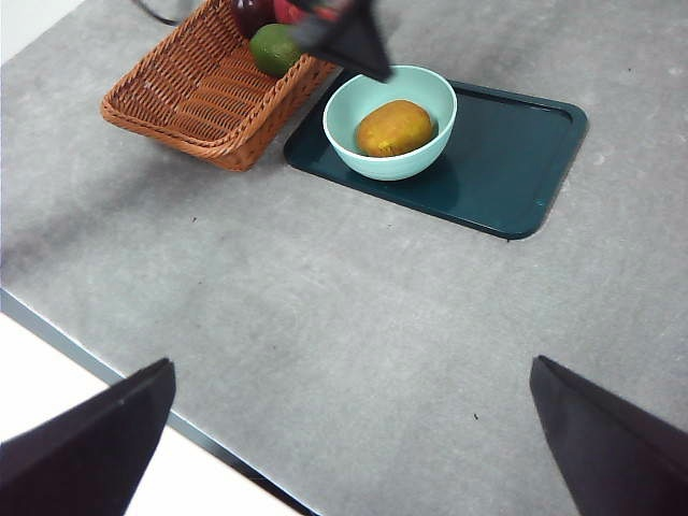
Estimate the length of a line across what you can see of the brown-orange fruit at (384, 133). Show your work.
Physical span ≈ 7.1 cm
Opposite edges: (358, 147), (427, 113)
Apparent span = √((427 − 358)² + (147 − 113)²) = 77 px
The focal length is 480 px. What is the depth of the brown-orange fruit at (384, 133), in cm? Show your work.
Depth = focal length × physical span ÷ apparent span = 480 × 7.1 ÷ 77 = 44.3 cm
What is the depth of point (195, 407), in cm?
37.9
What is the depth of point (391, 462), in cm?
33.3
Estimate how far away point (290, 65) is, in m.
0.527
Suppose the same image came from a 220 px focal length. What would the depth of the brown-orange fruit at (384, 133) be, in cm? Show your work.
Depth = focal length × physical span ÷ apparent span = 220 × 7.1 ÷ 77 = 20.3 cm
